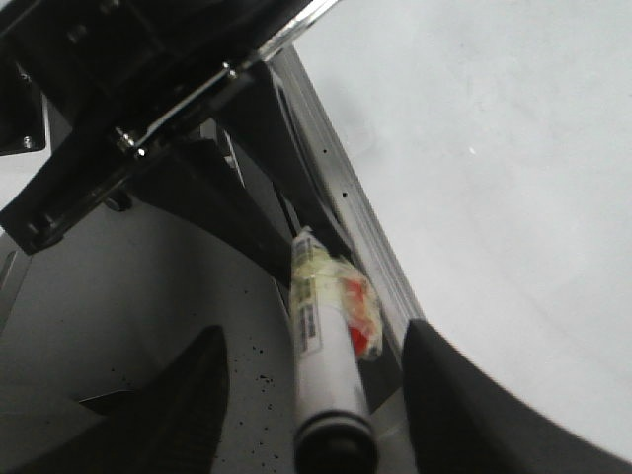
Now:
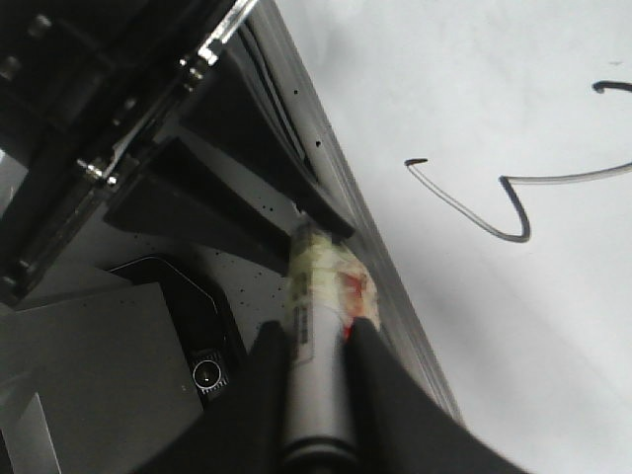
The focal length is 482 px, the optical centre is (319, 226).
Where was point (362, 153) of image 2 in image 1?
[389, 200]
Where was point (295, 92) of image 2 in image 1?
[324, 151]
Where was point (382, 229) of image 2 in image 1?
[409, 273]
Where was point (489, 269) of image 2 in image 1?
[528, 301]
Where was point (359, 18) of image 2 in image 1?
[390, 85]
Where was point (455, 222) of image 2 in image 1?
[488, 256]
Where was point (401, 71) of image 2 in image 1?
[429, 123]
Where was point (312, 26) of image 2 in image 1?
[345, 97]
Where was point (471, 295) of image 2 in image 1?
[510, 334]
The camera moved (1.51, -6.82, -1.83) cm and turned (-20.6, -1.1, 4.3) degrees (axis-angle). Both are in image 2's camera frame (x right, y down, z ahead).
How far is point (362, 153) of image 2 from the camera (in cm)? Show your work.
Same point in image 1: (389, 200)
Lens distortion: small
Corrected for the turn = (389, 200) rotated by (20.6, 1.1, -4.3) degrees = (396, 8)
Parallax in y = 8 - 153 = -145 px
Pixels from centre = 8 - 226 = -218 px
Depth = (focal length * move down - pixels from centre * move ahead) / parallax = (482 * (-6.82) - (-218) * (-1.83)) / (-145) = (-3287.24 - 398.94) / (-145) = -3686.18 / (-145) = 25.4 cm
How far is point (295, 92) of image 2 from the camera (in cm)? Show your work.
Same point in image 1: (324, 151)
Lens distortion: small
Corrected for the turn = (324, 151) rotated by (20.6, 1.1, -4.3) degrees = (321, -47)
Parallax in y = -47 - 92 = -139 px
Pixels from centre = -47 - 226 = -273 px
Depth = (focal length * move down - pixels from centre * move ahead) / parallax = (482 * (-6.82) - (-273) * (-1.83)) / (-139) = (-3287.24 - 499.59) / (-139) = -3786.83 / (-139) = 27.2 cm
